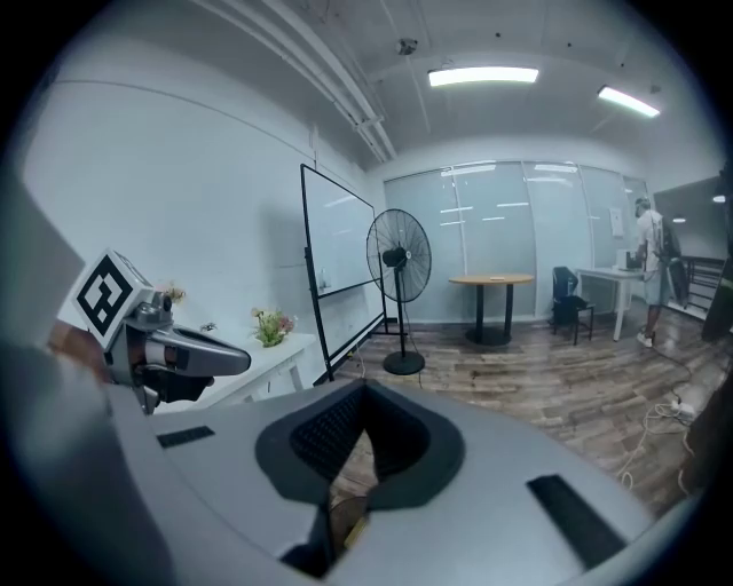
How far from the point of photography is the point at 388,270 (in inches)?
60.28

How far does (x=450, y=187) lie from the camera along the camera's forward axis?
2.23m

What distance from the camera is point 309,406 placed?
2.71 inches

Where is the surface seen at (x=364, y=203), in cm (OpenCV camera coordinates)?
(-5.0, -102.4, 181.0)

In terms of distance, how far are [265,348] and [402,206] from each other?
2.73 meters

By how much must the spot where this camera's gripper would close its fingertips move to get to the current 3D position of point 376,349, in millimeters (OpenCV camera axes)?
(91, 621, 1919)

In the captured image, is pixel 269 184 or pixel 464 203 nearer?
pixel 269 184

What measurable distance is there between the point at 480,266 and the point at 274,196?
2.65 m

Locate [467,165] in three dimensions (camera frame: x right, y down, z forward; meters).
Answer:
(1.497, -1.957, 2.053)

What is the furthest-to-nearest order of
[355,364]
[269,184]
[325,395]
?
[355,364] → [269,184] → [325,395]

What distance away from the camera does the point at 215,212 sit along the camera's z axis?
0.72 metres

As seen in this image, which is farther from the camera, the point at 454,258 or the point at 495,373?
the point at 454,258

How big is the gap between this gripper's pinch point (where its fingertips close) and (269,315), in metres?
0.54

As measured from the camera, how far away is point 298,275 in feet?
4.27

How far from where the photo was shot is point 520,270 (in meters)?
2.05

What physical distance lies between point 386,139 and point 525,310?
3.23 metres

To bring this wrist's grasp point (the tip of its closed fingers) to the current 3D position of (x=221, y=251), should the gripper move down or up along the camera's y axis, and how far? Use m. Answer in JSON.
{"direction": "up", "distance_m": 0.289}

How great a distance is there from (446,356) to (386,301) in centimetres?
143.0

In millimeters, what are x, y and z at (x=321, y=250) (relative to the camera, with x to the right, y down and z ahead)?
(-324, -296, 1121)

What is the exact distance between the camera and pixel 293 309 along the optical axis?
4.079ft

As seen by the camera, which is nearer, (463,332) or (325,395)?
(325,395)

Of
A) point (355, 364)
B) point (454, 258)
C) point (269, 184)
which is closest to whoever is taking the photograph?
point (269, 184)

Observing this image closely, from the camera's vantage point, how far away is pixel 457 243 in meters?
2.36

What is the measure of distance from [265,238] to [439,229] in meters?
2.33

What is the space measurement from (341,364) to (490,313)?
2.28 metres

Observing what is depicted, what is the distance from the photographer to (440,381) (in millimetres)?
1290

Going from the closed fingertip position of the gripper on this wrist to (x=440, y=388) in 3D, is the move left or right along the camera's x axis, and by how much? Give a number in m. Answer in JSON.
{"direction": "right", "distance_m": 0.568}
